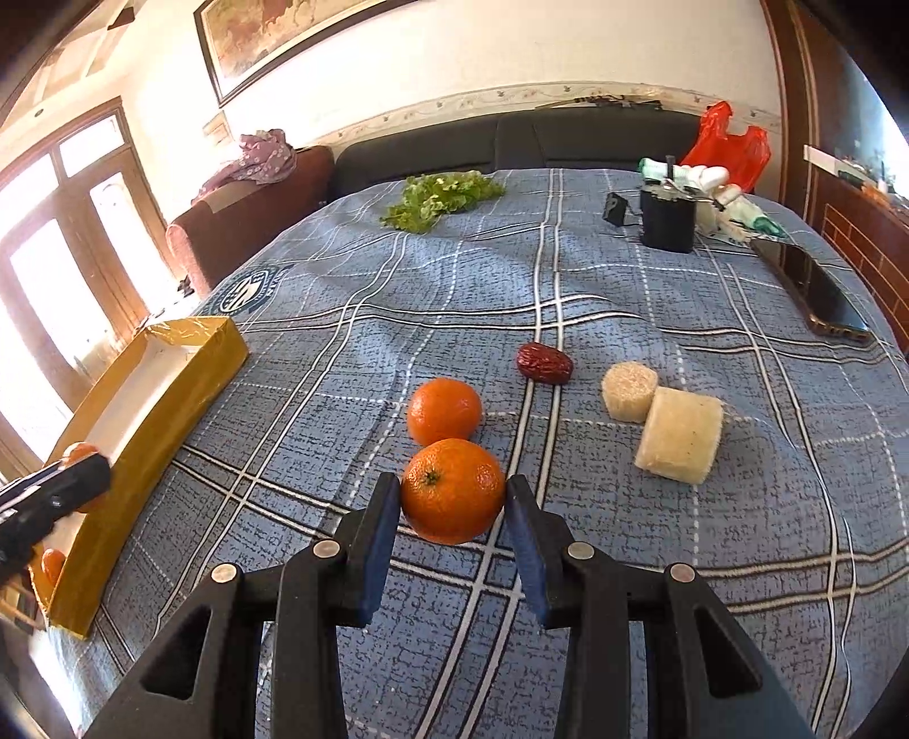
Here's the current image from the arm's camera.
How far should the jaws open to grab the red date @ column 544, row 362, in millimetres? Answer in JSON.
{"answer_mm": 20}

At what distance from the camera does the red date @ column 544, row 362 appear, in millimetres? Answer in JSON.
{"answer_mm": 173}

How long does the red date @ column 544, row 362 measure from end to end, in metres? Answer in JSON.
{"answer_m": 0.031}

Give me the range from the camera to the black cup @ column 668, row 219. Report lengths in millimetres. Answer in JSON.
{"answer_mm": 229}

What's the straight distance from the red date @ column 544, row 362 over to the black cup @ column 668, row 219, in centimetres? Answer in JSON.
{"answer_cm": 20.1}

